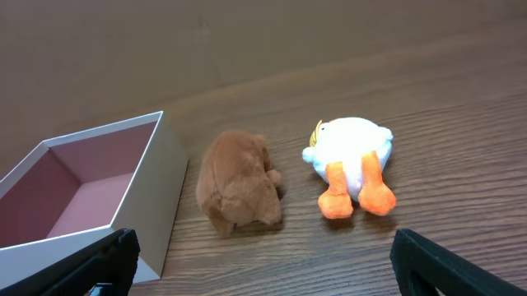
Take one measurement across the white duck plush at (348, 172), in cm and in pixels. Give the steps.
Actual size ≈ 10.2 cm
Endpoints: (346, 117), (351, 213)
Apparent size = sqrt((351 - 346)^2 + (213 - 117)^2) = 96 px
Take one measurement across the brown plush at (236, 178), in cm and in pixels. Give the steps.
Actual size ≈ 9.9 cm
Endpoints: (225, 131), (247, 223)
Apparent size = sqrt((247 - 225)^2 + (223 - 131)^2) = 95 px
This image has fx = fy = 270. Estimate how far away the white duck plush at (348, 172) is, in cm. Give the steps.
Distance = focal length * actual size / apparent size = 270 * 10.2 / 96 = 28.7 cm
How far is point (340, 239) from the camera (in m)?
0.257
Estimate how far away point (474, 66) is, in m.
0.438
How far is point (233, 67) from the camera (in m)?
0.597
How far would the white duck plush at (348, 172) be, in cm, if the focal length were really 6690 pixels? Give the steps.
Distance = focal length * actual size / apparent size = 6690 * 10.2 / 96 = 710.8 cm
